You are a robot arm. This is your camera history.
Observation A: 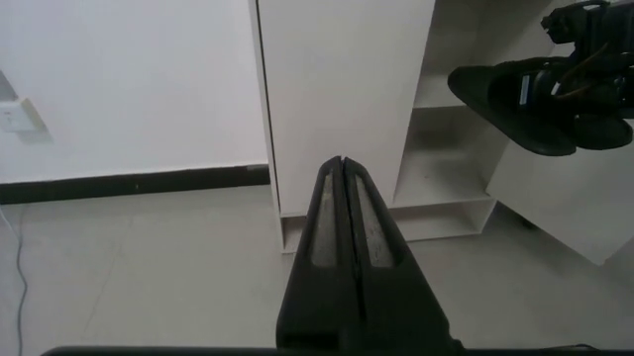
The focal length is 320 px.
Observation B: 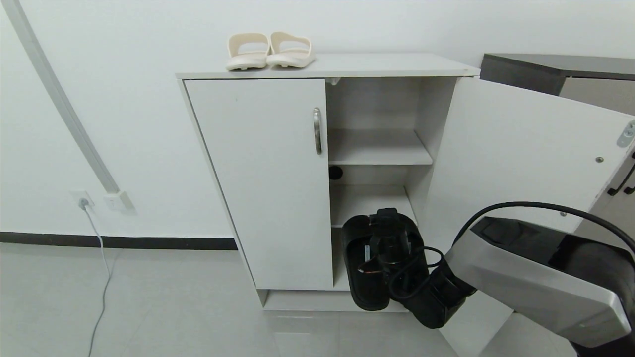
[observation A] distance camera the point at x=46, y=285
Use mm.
~676 mm.
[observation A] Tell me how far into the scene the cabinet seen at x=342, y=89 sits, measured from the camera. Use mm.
~479 mm.
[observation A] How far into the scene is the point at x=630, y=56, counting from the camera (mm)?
~281 mm.
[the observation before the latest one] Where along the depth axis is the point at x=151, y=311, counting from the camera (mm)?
~637 mm.
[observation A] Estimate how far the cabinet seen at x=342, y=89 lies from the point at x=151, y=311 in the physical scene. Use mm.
~567 mm.
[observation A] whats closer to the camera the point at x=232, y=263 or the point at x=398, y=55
The point at x=398, y=55.
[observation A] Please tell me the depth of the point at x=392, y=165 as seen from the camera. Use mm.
~598 mm.
